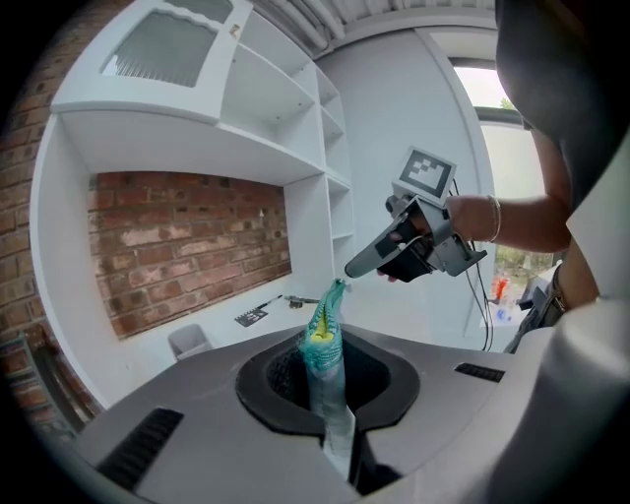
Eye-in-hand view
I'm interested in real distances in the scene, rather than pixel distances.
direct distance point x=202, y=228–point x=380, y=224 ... 80.8 centimetres
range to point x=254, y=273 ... 64.2 centimetres
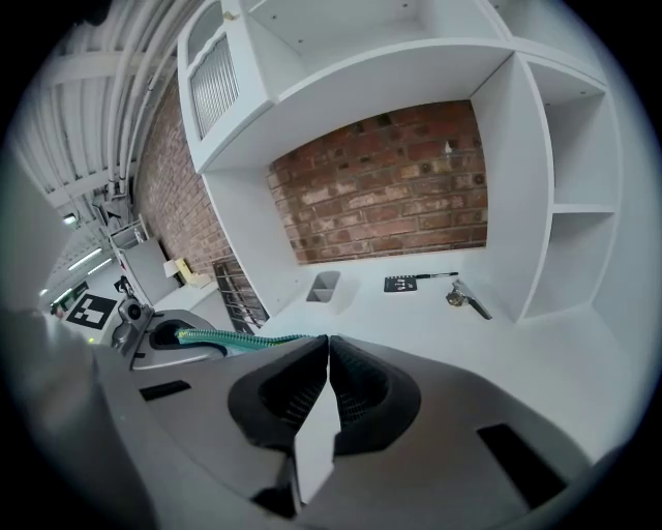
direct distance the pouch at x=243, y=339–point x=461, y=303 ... 45.7 centimetres
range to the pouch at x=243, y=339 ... 13.6 centimetres
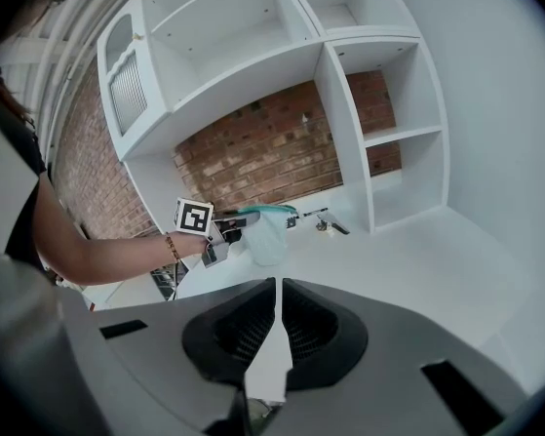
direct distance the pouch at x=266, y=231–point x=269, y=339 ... 25.8 centimetres
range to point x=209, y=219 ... 28.8 centimetres
